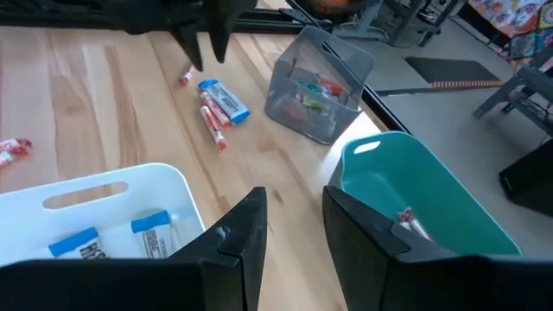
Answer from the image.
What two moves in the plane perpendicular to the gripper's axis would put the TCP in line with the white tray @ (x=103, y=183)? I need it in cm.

14.4 to the left, 4.3 down

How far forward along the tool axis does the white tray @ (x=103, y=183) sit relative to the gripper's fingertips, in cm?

9.7

